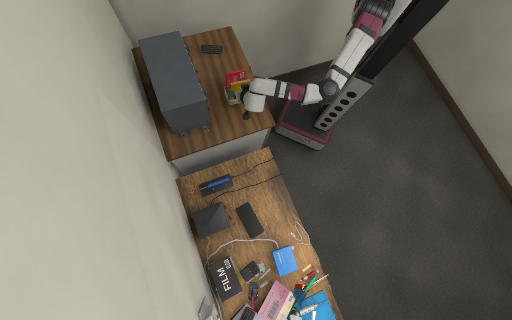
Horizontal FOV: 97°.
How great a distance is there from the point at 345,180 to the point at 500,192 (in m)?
1.452

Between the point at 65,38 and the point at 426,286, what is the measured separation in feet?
8.008

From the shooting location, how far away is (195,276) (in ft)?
2.450

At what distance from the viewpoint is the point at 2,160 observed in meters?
0.195

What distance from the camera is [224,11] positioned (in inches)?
48.74

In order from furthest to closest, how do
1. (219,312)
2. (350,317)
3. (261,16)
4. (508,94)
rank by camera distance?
(508,94)
(350,317)
(261,16)
(219,312)

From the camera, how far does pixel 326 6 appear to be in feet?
4.902

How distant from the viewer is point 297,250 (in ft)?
3.279

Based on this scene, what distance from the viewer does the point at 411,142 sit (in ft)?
6.873

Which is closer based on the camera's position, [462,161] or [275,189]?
[275,189]

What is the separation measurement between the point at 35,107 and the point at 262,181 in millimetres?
870

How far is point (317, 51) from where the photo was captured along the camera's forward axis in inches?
76.35

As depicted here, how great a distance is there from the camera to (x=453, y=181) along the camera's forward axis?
2.030 metres

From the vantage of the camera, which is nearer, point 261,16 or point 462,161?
point 261,16

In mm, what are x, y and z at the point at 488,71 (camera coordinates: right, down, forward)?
(1907, -726, 1871)

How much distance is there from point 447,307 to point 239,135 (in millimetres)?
2073

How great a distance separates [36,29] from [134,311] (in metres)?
0.420

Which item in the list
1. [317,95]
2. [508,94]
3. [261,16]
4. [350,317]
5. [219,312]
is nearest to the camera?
[317,95]

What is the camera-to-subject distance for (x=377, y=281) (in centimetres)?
172.6

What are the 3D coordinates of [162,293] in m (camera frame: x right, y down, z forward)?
(-0.177, 0.252, 0.431)

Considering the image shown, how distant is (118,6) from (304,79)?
1.573m

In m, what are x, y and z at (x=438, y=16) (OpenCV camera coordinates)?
(1.656, -1.302, 2.070)

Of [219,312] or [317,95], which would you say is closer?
[317,95]
